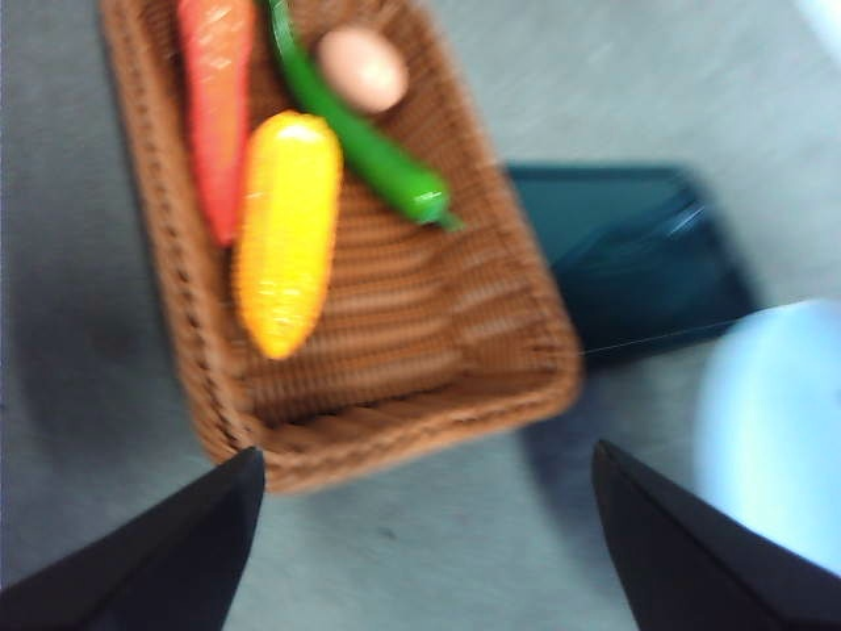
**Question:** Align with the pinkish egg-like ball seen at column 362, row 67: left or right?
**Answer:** left

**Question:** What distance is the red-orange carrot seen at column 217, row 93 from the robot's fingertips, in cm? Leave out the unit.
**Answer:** 26.4

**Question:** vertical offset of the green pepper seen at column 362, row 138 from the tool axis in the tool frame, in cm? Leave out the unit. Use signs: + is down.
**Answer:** -4.5

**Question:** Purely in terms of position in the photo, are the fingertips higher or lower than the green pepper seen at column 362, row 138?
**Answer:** lower

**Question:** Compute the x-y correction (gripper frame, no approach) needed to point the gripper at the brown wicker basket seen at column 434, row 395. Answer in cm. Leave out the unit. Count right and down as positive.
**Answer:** (0.1, 8.7)

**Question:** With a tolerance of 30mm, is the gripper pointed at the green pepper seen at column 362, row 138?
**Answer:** no

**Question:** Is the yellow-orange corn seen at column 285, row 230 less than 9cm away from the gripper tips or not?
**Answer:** no

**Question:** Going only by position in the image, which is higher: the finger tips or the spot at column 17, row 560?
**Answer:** the finger tips

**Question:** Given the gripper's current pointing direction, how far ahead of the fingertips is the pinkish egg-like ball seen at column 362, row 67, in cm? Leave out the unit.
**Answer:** 30.0

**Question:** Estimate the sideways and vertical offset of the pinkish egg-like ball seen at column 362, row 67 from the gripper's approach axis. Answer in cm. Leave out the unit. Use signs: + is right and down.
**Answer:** (-4.4, -8.6)

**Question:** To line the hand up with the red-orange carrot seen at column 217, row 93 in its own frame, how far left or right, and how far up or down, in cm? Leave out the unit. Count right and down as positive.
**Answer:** (-11.2, -7.0)

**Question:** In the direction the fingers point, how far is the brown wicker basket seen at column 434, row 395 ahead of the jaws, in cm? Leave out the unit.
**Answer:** 19.2

